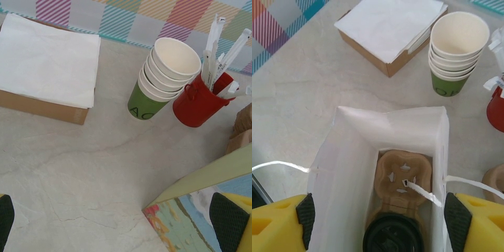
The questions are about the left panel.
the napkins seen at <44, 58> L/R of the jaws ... left
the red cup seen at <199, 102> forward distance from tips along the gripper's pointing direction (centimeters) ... 35.3
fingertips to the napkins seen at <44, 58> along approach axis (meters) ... 0.358
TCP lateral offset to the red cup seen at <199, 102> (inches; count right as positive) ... 7.6
